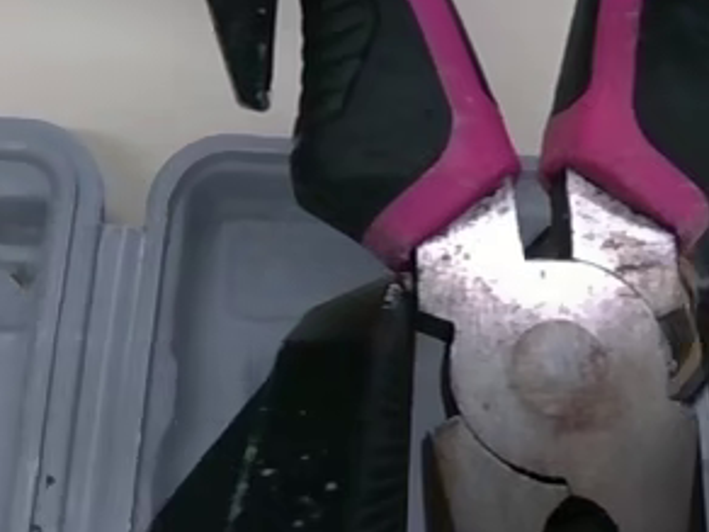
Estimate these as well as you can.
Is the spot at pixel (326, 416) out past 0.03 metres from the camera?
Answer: Yep
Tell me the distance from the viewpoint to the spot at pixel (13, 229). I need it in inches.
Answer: The distance between the lens and the spot at pixel (13, 229) is 7.1 inches.
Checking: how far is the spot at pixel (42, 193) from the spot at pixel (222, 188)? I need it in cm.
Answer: The segment joining the spot at pixel (42, 193) and the spot at pixel (222, 188) has a length of 3.1 centimetres.
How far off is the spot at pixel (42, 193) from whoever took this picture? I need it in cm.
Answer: The spot at pixel (42, 193) lies at roughly 17.8 centimetres from the camera.
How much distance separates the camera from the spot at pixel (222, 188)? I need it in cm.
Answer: Along the camera's viewing axis, the spot at pixel (222, 188) is 18.4 centimetres out.
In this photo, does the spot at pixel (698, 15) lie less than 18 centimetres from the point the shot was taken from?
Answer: Yep
